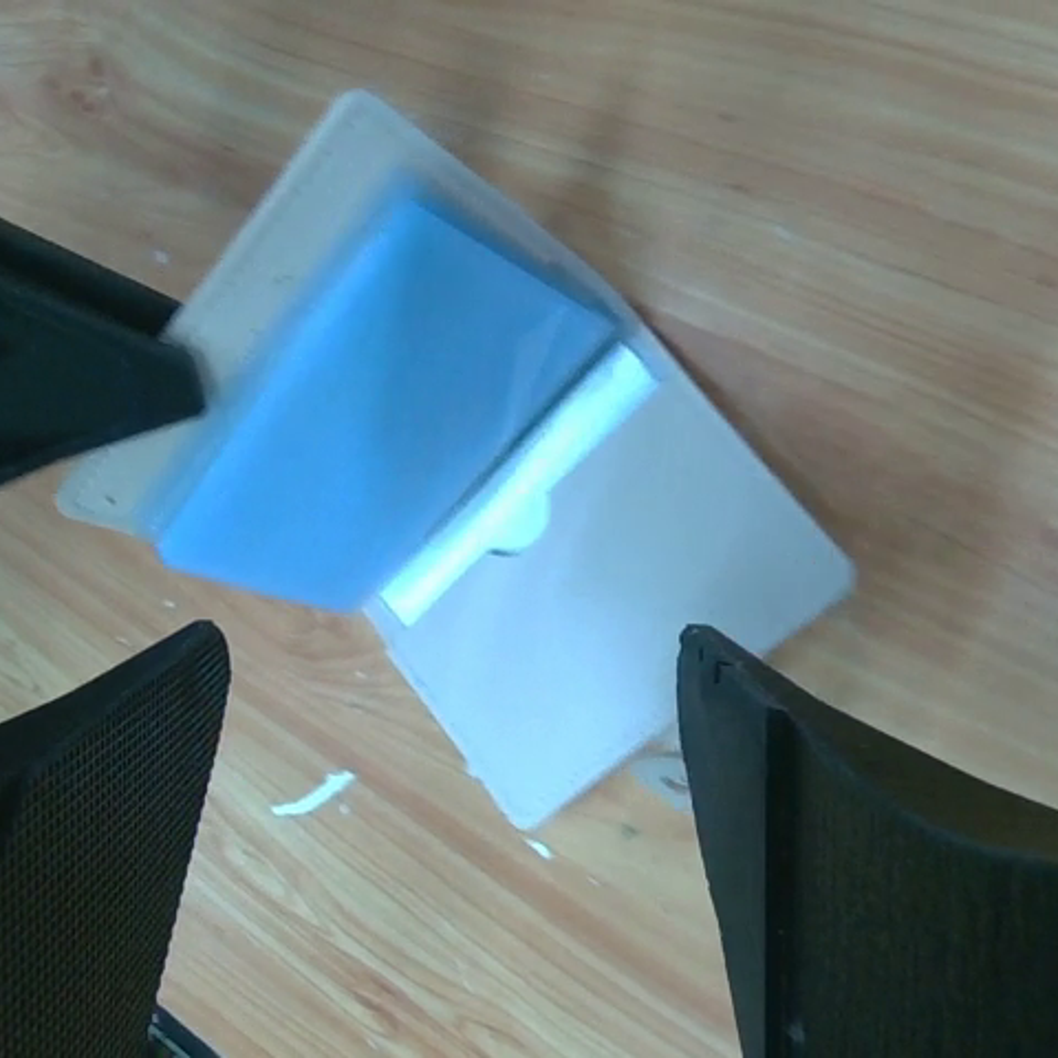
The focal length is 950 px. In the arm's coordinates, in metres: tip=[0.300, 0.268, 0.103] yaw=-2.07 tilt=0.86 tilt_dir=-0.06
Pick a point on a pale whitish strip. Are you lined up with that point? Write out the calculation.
Pale whitish strip: pixel (516, 492)
Spot straight below the gripper: (614, 577)
Gap right in the picture ≈ -0.023 m
Gap up in the picture ≈ 0.019 m
Picture right, in the arm's axes = (cos(yaw), sin(yaw)) = (cos(-2.07), sin(-2.07)) = (-0.479, -0.878)
Picture up, in the arm's axes = (-sin(yaw), cos(yaw)) = (0.878, -0.479)
Move = gap right × picture right + gap up × picture up = -0.023 × (-0.479, -0.878) + 0.019 × (0.878, -0.479) = (0.028, 0.011) m
New position = tip + move = (0.300, 0.268) + (0.028, 0.011) = (0.328, 0.279) m
Length of the move = √(0.028² + 0.011²) = 0.030 m
Lined up (within 0.02 m)? 0.030 ≥ 0.02, so no
